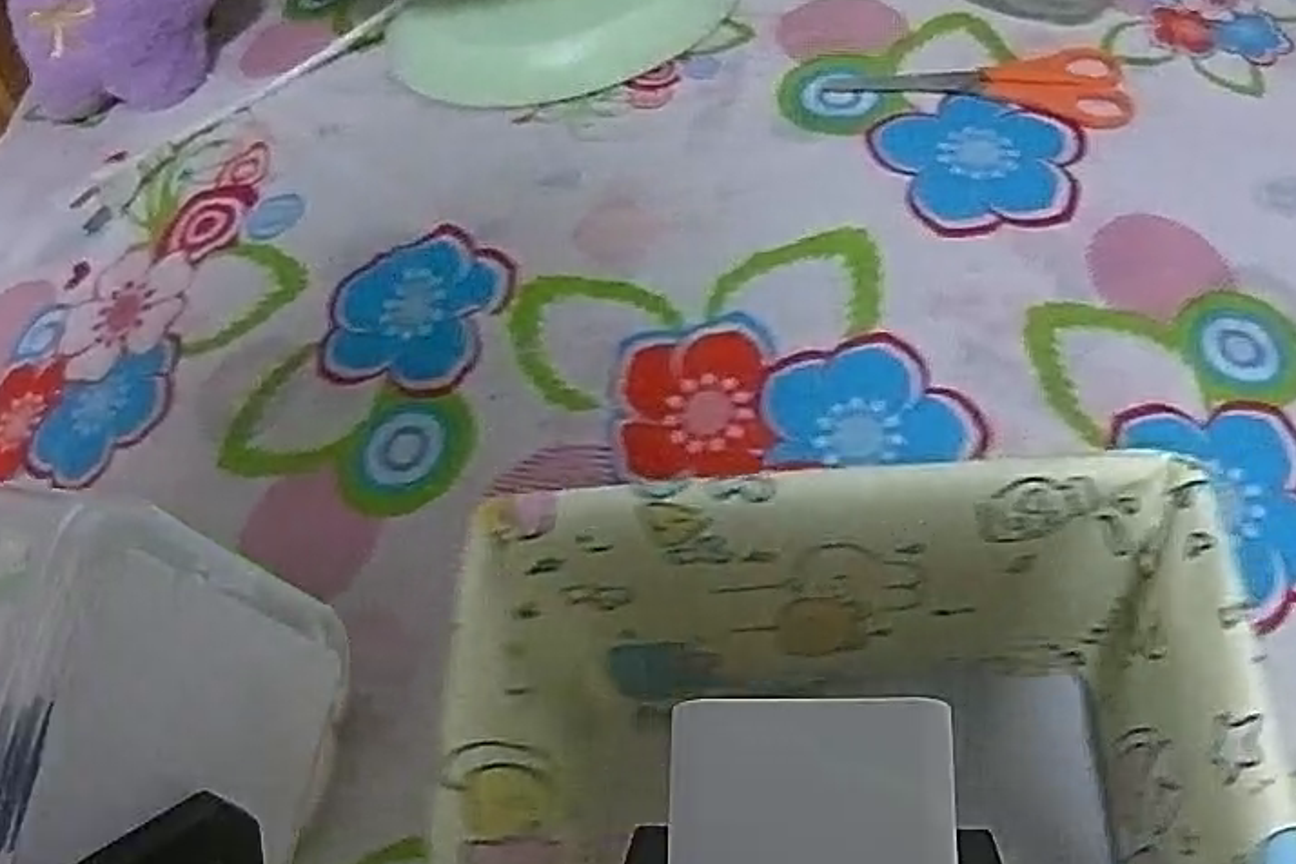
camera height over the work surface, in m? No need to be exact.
0.29 metres
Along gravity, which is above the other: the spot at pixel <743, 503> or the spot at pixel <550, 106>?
The spot at pixel <743, 503>
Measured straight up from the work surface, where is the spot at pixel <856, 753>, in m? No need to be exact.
0.19 metres
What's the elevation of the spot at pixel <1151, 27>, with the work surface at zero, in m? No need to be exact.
0.00 metres
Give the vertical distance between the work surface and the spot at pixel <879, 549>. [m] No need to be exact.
0.08 metres
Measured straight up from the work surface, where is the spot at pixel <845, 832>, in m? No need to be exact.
0.19 metres
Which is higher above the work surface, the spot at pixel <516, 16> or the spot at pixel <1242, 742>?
The spot at pixel <1242, 742>
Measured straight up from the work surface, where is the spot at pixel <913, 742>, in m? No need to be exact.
0.19 metres
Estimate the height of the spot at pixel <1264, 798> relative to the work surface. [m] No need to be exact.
0.10 metres
